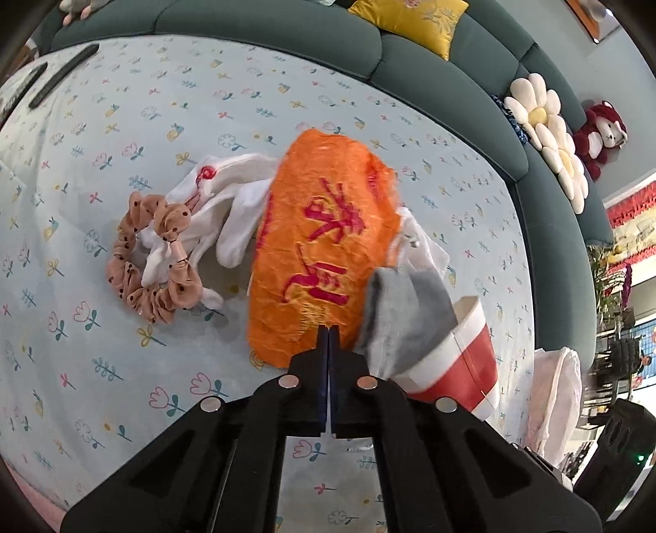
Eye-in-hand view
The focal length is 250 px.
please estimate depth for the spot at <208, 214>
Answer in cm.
13.0 cm
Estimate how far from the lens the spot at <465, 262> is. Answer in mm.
251 mm
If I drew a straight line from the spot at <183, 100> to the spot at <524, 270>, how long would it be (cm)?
50.3 cm
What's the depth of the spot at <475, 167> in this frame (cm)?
34.2 cm
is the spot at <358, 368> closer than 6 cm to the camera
no
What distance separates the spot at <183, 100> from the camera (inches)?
7.1 in
